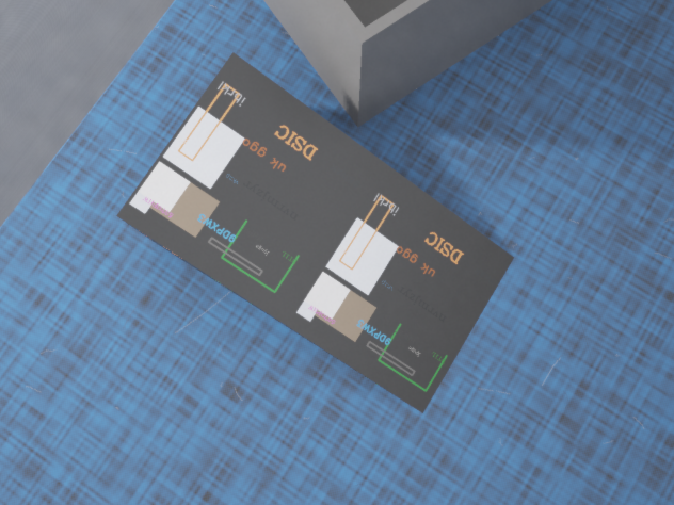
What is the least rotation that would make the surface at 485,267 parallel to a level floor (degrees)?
18 degrees
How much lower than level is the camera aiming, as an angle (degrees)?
79 degrees
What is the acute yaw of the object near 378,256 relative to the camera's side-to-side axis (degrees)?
32 degrees
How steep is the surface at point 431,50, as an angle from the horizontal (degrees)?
90 degrees
